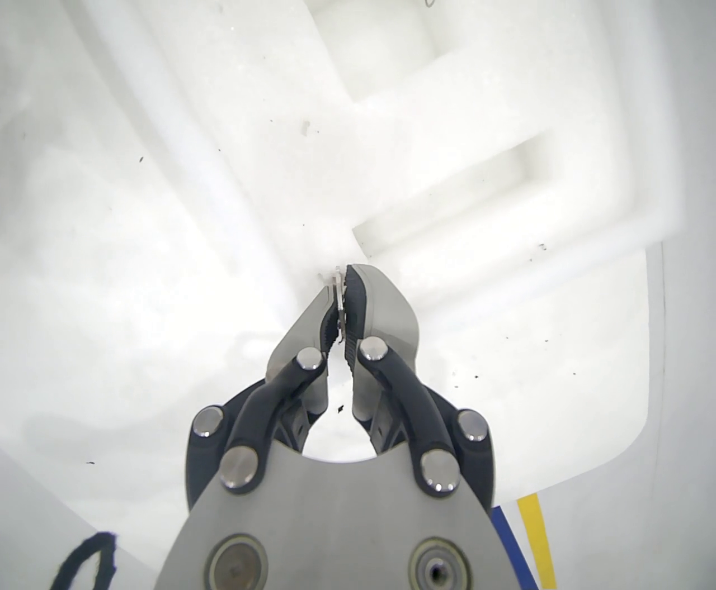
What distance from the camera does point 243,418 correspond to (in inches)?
2.63

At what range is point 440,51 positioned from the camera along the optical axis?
0.335 ft

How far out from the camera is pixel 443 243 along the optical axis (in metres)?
0.129

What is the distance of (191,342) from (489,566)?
0.196 metres

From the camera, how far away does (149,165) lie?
145mm

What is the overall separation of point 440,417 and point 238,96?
0.447 feet

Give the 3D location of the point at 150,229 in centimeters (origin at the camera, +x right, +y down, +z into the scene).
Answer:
(-11.8, -3.4, 15.7)

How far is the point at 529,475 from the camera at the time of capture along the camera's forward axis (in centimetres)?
23.8

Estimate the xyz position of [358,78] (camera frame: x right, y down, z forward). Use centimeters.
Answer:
(0.5, -8.6, 10.6)

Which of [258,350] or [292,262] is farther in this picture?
[258,350]

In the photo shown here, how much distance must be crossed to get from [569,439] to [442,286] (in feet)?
0.729

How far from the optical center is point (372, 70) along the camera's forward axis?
105 mm

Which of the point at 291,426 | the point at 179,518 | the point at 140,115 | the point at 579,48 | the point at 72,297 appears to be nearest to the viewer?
the point at 291,426

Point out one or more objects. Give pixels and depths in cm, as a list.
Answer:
- key (339,307): 11.0 cm

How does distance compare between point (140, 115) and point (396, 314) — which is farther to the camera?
point (140, 115)

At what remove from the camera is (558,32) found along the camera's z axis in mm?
96

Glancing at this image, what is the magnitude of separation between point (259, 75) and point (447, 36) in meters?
0.078

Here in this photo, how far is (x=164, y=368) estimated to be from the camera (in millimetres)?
193
